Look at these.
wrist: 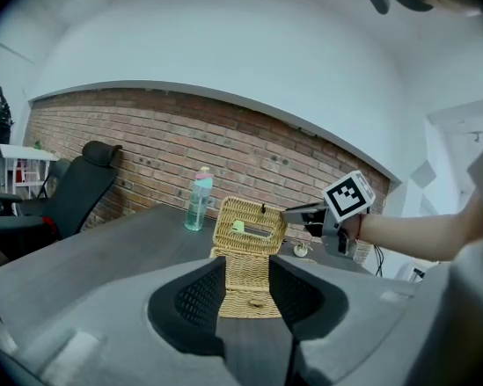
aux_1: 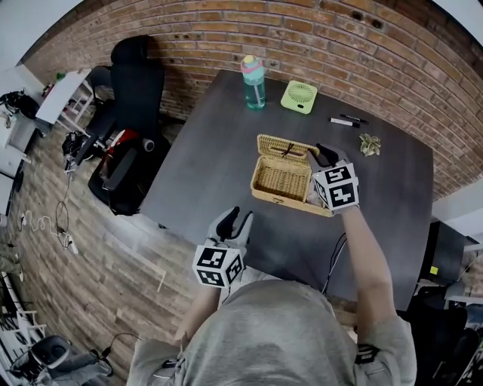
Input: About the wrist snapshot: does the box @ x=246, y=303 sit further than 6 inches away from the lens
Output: Yes.
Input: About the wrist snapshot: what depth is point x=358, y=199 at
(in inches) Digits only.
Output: 6.7
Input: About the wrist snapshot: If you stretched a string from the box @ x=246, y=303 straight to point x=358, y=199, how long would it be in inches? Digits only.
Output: 10.7
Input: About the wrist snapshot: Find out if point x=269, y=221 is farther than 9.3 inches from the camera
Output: Yes.
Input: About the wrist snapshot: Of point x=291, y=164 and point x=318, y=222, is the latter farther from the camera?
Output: No.
